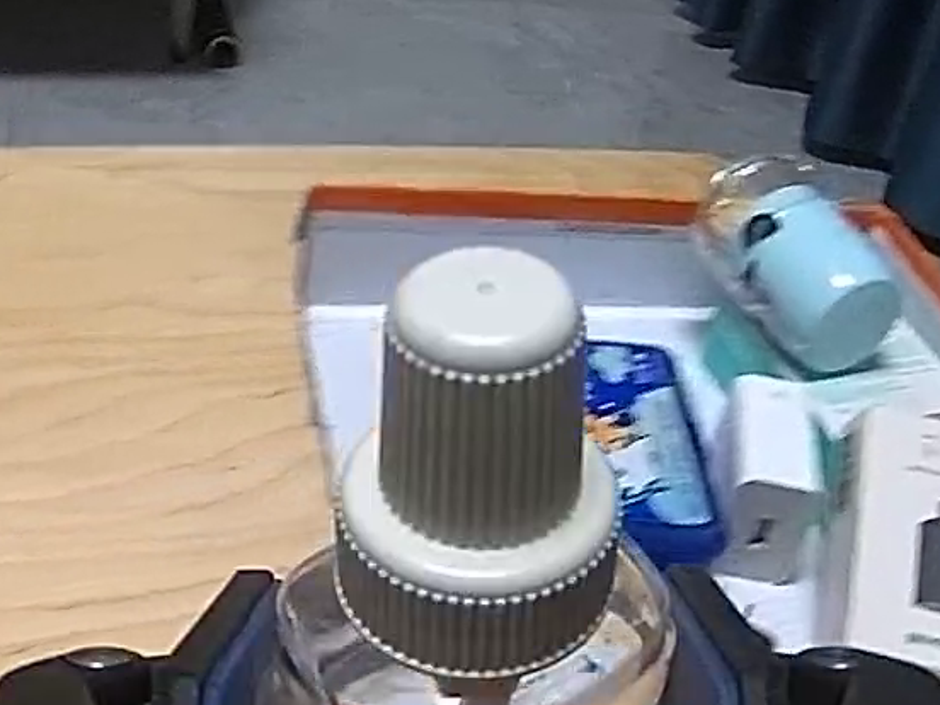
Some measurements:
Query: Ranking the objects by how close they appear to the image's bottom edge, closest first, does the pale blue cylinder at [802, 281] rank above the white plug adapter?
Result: no
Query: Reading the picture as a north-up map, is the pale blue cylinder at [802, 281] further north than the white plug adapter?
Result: yes
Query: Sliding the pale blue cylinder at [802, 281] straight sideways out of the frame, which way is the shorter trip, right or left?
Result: right
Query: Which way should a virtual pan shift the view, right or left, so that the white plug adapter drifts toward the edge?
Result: left
